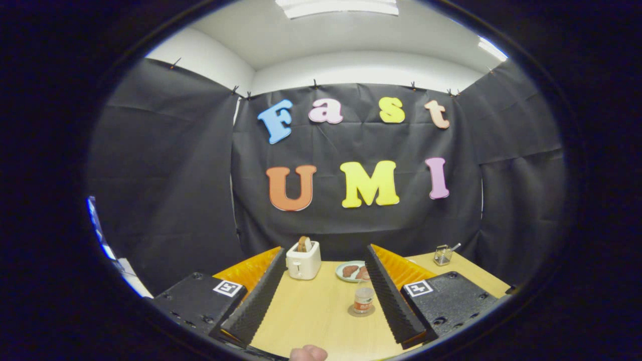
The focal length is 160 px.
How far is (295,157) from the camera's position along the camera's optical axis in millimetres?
775

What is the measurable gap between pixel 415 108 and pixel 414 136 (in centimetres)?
20.0

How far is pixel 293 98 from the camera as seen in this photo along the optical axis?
756mm

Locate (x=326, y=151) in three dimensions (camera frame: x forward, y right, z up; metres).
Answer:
(0.758, -0.002, 0.194)

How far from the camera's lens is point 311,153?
76.7cm

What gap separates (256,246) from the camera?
821 millimetres

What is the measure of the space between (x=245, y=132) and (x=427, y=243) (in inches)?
47.89

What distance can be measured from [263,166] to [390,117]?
71.6cm

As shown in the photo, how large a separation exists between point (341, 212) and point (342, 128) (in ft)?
1.525

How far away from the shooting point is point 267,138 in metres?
0.793

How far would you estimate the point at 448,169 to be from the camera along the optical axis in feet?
2.251

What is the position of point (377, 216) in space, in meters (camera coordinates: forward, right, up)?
(0.745, 0.243, -0.163)

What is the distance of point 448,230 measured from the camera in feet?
2.322

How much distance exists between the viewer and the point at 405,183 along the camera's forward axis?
28.60 inches

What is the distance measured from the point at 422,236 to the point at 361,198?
422mm

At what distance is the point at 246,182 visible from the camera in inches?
30.76

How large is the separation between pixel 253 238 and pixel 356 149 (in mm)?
773

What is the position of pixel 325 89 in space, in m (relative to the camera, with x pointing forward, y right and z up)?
(0.732, -0.005, 0.597)
